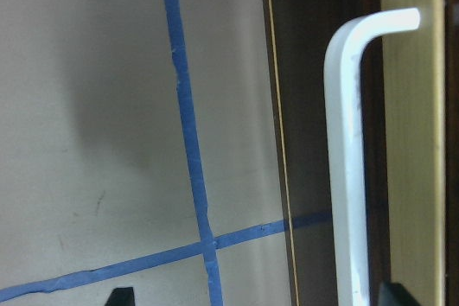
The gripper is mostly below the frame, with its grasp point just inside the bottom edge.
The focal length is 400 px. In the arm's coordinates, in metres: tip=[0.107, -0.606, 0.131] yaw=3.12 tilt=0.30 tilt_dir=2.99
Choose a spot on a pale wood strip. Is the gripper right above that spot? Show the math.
Pale wood strip: at (411, 113)
Where the gripper would land: (185, 200)
Error right in the picture ~ 0.059 m
Error up in the picture ~ 0.070 m
Picture right, in the arm's axes = (cos(yaw), sin(yaw)) = (cos(3.12), sin(3.12)) = (-1.000, 0.022)
Picture up, in the arm's axes = (-sin(yaw), cos(yaw)) = (-0.022, -1.000)
Move = error right * picture right + error up * picture up = 0.059 * (-1.000, 0.022) + 0.070 * (-0.022, -1.000) = (-0.061, -0.069) m
New position = tip + move = (0.107, -0.606) + (-0.061, -0.069) = (0.046, -0.675) m
Distance to move = sqrt((-0.061)**2 + (-0.069)**2) = 0.092 m
Lined up (within 0.02 m)? 0.092 >= 0.02, so no
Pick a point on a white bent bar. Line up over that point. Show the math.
White bent bar: at (343, 200)
Where the gripper would land: (185, 200)
Error right in the picture ~ 0.031 m
Error up in the picture ~ 0.039 m
Picture right, in the arm's axes = (cos(yaw), sin(yaw)) = (cos(3.12), sin(3.12)) = (-1.000, 0.022)
Picture up, in the arm's axes = (-sin(yaw), cos(yaw)) = (-0.022, -1.000)
Move = error right * picture right + error up * picture up = 0.031 * (-1.000, 0.022) + 0.039 * (-0.022, -1.000) = (-0.032, -0.038) m
New position = tip + move = (0.107, -0.606) + (-0.032, -0.038) = (0.075, -0.644) m
Distance to move = sqrt((-0.032)**2 + (-0.038)**2) = 0.050 m
Lined up before the move (within 0.02 m)? 0.050 >= 0.02, so no
